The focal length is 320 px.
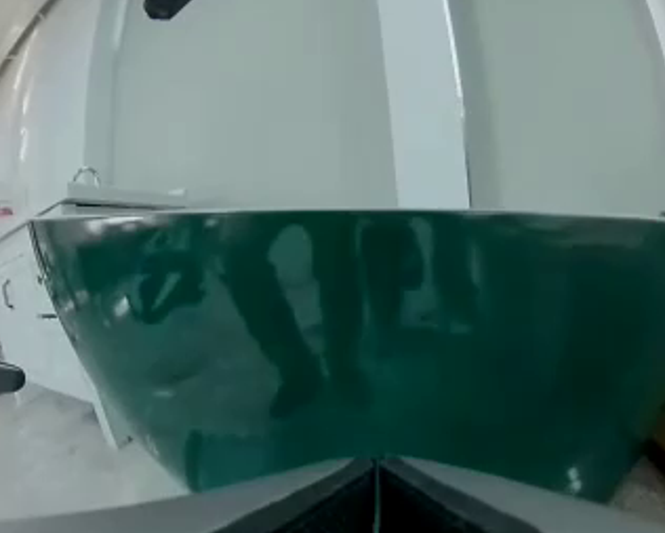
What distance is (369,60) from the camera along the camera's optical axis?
3.542 ft

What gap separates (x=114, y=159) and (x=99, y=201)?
0.98 metres

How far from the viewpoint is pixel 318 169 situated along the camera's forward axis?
46.62 inches

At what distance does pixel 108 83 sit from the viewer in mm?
1582

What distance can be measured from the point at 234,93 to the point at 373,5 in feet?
2.18

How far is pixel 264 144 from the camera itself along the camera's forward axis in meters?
1.26

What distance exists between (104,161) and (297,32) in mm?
1247

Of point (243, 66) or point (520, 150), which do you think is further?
point (243, 66)

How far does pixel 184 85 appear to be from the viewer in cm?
140.0

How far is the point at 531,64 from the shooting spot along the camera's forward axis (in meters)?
0.87

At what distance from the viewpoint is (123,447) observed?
0.86 metres

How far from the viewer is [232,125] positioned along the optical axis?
1.31 metres

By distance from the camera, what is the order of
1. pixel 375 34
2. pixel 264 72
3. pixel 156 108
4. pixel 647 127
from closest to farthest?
1. pixel 647 127
2. pixel 375 34
3. pixel 264 72
4. pixel 156 108

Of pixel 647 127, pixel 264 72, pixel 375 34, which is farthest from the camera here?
pixel 264 72

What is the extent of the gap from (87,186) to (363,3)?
115.4cm

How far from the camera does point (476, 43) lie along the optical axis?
93.1cm

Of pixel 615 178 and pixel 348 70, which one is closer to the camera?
pixel 615 178

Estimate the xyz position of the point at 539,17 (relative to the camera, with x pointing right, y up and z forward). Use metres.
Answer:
(0.689, 0.901, 0.839)

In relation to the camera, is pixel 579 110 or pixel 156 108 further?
pixel 156 108

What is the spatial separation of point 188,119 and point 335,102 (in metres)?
0.73

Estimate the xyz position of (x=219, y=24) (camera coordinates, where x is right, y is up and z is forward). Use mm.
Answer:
(-548, 1133, 1308)

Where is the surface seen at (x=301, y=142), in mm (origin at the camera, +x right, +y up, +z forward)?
(-122, 475, 1199)

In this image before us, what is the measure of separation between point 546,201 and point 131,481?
1476 mm
